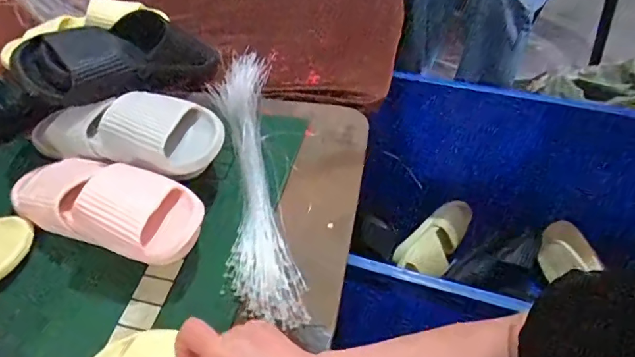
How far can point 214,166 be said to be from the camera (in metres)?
0.641

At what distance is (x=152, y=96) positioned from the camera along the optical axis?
1.979ft

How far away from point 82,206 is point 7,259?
11.2cm

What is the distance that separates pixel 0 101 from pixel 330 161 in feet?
1.616

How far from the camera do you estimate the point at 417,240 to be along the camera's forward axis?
3.681ft

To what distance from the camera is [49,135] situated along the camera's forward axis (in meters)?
0.630

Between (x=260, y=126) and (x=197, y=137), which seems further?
(x=260, y=126)

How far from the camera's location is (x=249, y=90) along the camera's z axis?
0.726 meters

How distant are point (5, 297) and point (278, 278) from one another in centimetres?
31.0

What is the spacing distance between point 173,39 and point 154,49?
0.107 feet

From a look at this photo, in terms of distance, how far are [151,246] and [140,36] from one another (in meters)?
0.351

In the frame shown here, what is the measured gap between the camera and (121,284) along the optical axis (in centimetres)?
54.3

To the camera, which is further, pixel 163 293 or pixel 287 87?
pixel 287 87

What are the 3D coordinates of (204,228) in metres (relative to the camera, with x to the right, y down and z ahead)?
(-0.139, 0.061, 0.575)

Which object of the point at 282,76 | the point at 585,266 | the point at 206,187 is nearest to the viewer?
the point at 206,187

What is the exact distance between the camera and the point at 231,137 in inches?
26.40

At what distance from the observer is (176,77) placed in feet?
2.383

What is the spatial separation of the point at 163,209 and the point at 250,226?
104mm

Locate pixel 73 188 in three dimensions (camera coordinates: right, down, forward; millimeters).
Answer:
(-286, 12, 547)

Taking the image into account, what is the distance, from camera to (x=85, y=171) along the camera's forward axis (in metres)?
0.578

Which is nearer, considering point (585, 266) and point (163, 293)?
point (163, 293)

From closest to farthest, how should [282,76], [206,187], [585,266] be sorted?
1. [206,187]
2. [282,76]
3. [585,266]

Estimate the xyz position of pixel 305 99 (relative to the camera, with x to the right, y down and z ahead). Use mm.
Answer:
(-19, -123, 725)
